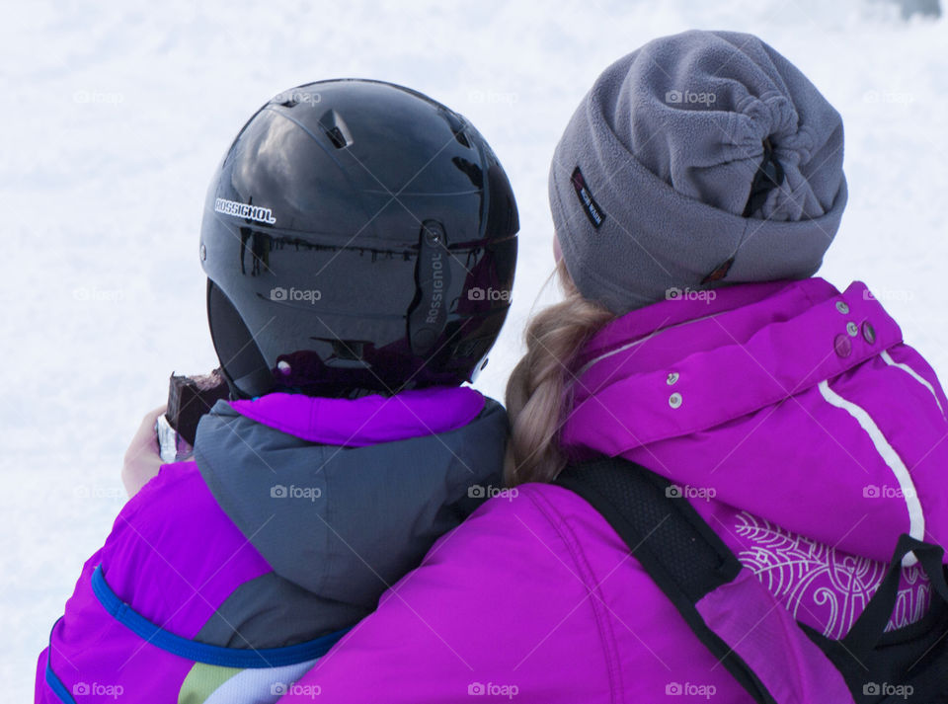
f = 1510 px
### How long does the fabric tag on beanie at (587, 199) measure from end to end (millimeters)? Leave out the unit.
49

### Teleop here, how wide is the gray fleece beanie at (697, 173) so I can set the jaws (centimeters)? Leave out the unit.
22.7

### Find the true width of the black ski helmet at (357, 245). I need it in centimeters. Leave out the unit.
25.3

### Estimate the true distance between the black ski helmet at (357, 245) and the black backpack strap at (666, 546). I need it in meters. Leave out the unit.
0.320

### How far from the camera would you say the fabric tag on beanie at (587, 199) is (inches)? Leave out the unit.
46.8

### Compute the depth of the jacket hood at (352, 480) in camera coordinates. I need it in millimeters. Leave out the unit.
1076

